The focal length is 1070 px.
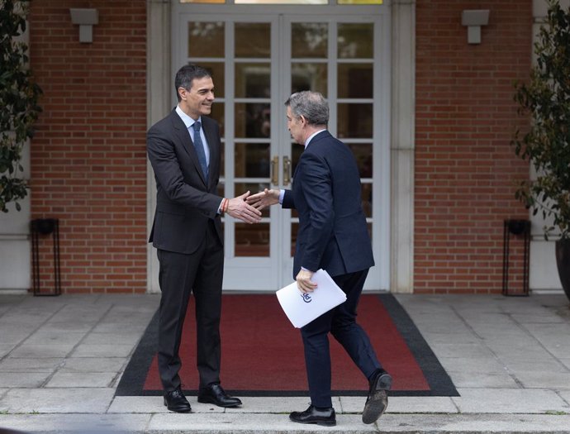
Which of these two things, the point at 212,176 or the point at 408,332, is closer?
the point at 212,176

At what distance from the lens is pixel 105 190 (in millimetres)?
9859

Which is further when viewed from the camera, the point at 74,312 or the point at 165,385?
the point at 74,312

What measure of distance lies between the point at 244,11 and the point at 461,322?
3552 millimetres

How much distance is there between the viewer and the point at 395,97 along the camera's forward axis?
9.84 m

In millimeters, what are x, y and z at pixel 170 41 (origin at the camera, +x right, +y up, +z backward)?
(-1051, 1608, -9852)

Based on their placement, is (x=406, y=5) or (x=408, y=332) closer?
(x=408, y=332)

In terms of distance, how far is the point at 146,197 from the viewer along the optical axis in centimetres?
985

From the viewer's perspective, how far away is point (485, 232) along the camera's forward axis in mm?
9938

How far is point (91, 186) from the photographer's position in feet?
32.3

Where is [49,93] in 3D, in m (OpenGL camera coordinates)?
(-2.14, 1.12, -9.79)

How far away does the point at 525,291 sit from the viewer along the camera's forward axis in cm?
991

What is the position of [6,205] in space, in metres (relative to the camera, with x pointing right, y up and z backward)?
(-2.55, 0.11, -9.81)

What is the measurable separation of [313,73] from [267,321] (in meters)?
2.56

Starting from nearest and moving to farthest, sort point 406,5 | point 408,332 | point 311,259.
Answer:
point 311,259, point 408,332, point 406,5

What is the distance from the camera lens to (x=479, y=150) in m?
9.88

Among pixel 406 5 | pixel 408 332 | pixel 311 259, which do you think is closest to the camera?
pixel 311 259

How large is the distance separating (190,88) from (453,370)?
2.59 meters

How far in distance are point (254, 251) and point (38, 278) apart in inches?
79.1

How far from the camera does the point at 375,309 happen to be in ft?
30.5

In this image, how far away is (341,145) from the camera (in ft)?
18.4

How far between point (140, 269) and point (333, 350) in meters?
2.91

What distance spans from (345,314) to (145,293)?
4.58 metres
